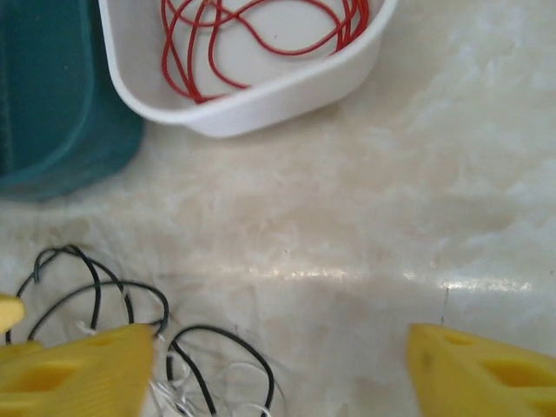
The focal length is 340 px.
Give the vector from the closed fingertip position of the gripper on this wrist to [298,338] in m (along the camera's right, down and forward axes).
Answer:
(0.012, 0.042, 0.116)

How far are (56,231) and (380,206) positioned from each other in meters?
0.25

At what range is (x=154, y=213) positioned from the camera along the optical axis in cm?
24.9

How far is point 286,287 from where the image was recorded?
0.22m

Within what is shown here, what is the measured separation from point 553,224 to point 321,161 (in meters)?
0.13

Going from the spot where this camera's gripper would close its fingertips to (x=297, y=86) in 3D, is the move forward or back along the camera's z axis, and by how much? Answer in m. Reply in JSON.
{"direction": "forward", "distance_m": 0.075}

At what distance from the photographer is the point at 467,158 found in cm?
19.8

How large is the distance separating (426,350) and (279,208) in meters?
0.15

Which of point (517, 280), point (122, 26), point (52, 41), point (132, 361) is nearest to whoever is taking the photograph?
point (132, 361)

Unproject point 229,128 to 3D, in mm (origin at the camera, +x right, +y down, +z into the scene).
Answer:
(-30, -51, 209)

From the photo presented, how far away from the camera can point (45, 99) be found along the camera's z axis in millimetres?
288

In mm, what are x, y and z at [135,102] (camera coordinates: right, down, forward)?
(-78, -60, 185)

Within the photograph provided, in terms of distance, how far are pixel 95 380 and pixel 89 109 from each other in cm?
17.2

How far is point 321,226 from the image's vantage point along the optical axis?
8.47 inches

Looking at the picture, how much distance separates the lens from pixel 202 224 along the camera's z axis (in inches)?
9.33

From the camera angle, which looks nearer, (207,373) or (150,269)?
(207,373)

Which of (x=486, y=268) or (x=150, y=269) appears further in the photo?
(x=150, y=269)

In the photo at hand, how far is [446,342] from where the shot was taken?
0.08 m

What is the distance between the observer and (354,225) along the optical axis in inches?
8.25

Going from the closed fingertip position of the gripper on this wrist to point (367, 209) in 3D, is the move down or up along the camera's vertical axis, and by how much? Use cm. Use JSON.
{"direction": "up", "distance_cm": 3.7}

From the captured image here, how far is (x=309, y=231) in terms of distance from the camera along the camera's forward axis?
0.22 meters

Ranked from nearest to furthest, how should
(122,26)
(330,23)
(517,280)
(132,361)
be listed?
(132,361) → (517,280) → (122,26) → (330,23)

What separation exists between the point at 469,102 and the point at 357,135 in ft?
0.22

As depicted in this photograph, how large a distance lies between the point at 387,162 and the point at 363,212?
0.03m

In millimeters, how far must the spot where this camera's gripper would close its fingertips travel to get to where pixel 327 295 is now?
120

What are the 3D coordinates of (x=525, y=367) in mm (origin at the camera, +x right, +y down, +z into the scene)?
(51, 32, 70)
